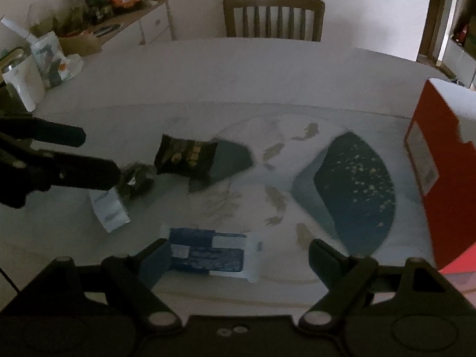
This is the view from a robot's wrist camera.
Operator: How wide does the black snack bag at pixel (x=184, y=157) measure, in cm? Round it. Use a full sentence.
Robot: From the image, the width of the black snack bag at pixel (x=184, y=157) is estimated at 4 centimeters.
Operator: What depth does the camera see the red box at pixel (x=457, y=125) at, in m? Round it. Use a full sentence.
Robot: From the lens, the red box at pixel (x=457, y=125) is about 0.20 meters away.
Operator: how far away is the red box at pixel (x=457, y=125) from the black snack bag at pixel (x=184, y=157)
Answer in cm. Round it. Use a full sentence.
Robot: The direct distance between the black snack bag at pixel (x=184, y=157) and the red box at pixel (x=457, y=125) works out to 30 centimeters.
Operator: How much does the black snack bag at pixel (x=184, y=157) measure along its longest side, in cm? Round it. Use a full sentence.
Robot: Measured along its longest side, the black snack bag at pixel (x=184, y=157) is about 7 centimeters.
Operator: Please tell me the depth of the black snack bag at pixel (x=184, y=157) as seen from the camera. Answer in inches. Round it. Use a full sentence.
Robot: Relative to the camera, the black snack bag at pixel (x=184, y=157) sits at a depth of 11 inches.
